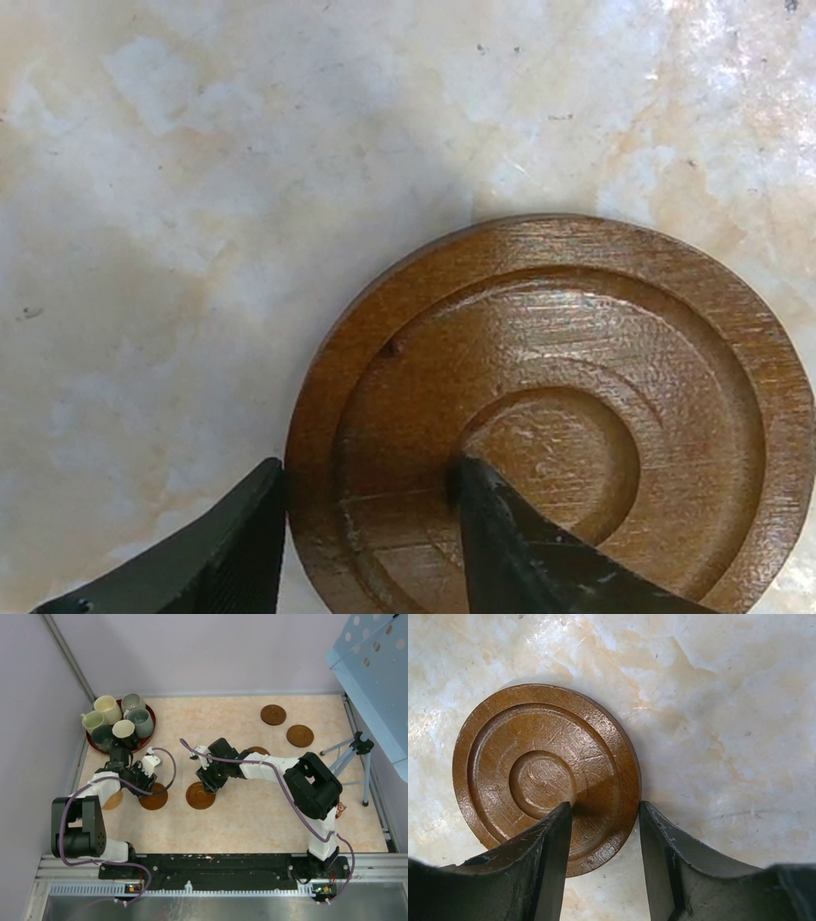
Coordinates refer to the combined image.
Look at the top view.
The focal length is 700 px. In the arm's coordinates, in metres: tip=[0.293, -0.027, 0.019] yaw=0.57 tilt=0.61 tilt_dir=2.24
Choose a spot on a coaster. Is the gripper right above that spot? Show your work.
Coaster: pixel (581, 372)
Going straight down, the gripper lands at: (373, 478)
Error right in the picture ~ 0.043 m
Error up in the picture ~ 0.024 m
Picture right, in the arm's axes = (cos(yaw), sin(yaw)) = (cos(0.57), sin(0.57)) = (0.842, 0.540)
Picture up, in the arm's axes = (-sin(yaw), cos(yaw)) = (-0.540, 0.842)
Move = error right * picture right + error up * picture up = 0.043 * (0.842, 0.540) + 0.024 * (-0.540, 0.842) = (0.023, 0.043) m
Target = tip + move = (0.293, -0.027) + (0.023, 0.043) = (0.316, 0.016) m
Length of the move = sqrt(0.023**2 + 0.043**2) = 0.049 m
Lined up (within 0.02 m)? 0.049 >= 0.02, so no
